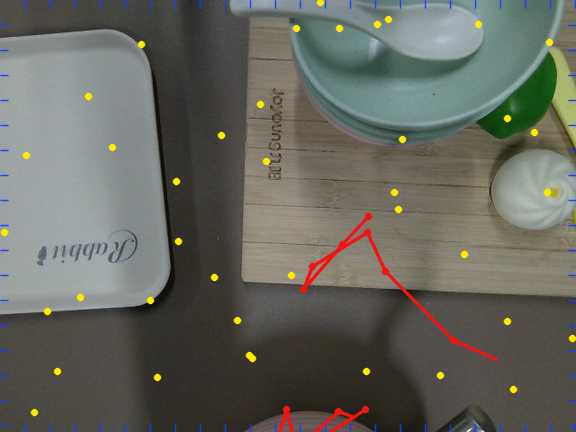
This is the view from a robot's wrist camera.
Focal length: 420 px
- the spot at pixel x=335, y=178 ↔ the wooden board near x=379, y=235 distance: 2.3 in.
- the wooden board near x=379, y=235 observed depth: 13.1 in.
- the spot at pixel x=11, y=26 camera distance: 13.3 in.
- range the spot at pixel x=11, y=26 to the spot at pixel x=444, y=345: 17.6 in.
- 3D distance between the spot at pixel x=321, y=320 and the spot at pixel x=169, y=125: 8.1 in.
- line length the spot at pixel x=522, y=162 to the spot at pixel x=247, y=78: 8.4 in.
